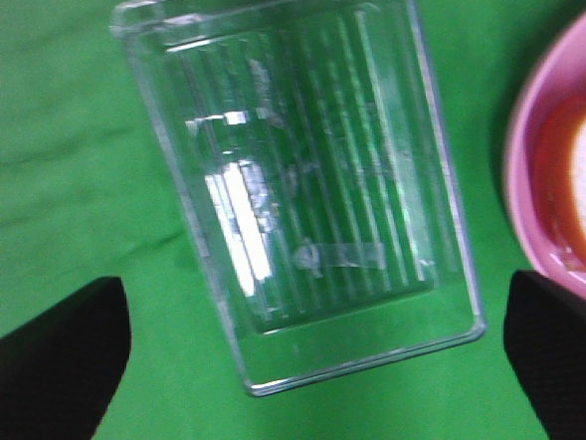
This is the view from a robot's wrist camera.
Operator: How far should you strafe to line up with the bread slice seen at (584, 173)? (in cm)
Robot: 13.5 cm to the right
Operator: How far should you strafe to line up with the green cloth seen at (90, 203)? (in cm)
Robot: 12.5 cm to the left
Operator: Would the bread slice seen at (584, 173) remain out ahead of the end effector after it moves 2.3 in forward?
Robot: yes
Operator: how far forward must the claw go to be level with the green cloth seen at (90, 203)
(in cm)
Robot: 15.5 cm
